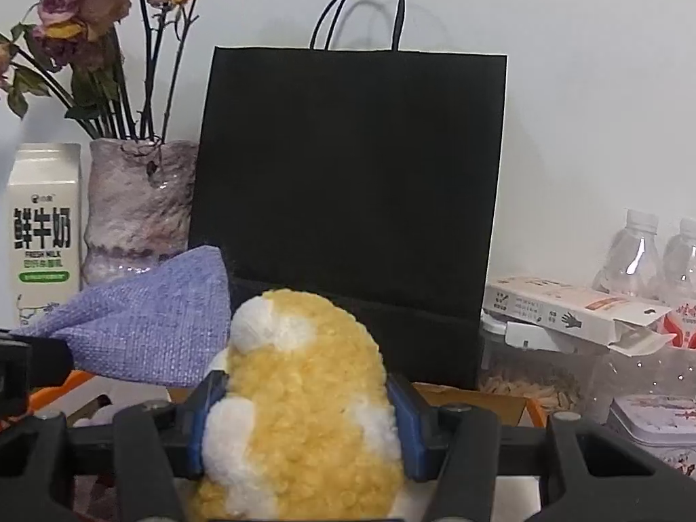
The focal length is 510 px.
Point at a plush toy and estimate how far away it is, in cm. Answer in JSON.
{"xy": [300, 437], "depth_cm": 10.1}
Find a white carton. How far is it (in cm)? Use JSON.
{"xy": [43, 183], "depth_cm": 42.8}
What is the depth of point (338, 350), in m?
0.131
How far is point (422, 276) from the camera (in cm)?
37.6
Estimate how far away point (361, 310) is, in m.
0.396
